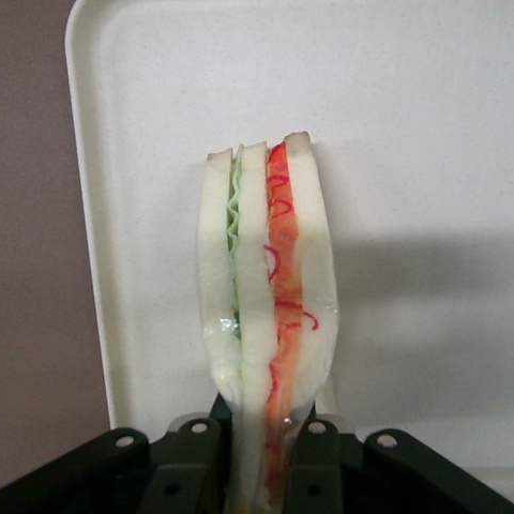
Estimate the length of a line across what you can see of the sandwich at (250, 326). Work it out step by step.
Actual size ≈ 4.3 cm
Endpoints: (201, 331), (337, 318)
Apparent size = √((337 - 201)² + (331 - 318)²) = 137 px
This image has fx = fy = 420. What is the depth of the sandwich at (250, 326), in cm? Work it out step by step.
Distance = focal length × actual size / apparent size = 420 × 4.3 / 137 = 13.2 cm
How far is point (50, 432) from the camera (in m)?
0.232
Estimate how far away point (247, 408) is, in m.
0.120
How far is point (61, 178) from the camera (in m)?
0.206
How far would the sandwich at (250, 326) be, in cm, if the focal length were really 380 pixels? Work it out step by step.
Distance = focal length × actual size / apparent size = 380 × 4.3 / 137 = 11.9 cm
